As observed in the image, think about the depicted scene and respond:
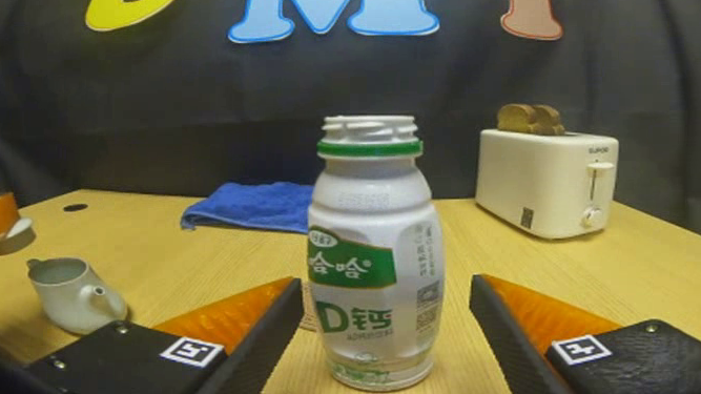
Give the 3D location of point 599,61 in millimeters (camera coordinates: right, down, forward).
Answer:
(509, -304, 493)

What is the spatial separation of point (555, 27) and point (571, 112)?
19.9 centimetres

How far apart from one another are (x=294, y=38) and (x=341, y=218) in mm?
490

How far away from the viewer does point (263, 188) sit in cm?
57.2

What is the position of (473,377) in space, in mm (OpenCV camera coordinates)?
(70, 129, 169)

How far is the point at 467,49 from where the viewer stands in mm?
502

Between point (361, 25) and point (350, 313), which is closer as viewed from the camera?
point (350, 313)

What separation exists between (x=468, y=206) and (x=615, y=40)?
535 mm

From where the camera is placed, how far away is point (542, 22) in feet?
1.570

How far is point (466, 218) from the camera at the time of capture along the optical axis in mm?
507

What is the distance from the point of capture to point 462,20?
483 mm

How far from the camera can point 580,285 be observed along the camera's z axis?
262mm

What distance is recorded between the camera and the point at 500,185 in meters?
0.471

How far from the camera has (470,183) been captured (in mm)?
596

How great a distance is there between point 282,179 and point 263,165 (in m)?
0.045

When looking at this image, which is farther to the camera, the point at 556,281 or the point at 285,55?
the point at 285,55

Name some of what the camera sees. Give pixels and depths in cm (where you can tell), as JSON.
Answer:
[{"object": "small white teapot lid", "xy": [19, 235]}, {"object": "green neck ring", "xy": [371, 150]}, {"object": "small white ceramic teapot", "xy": [73, 292]}, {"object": "pale wooden table", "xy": [658, 278], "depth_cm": 22.6}]
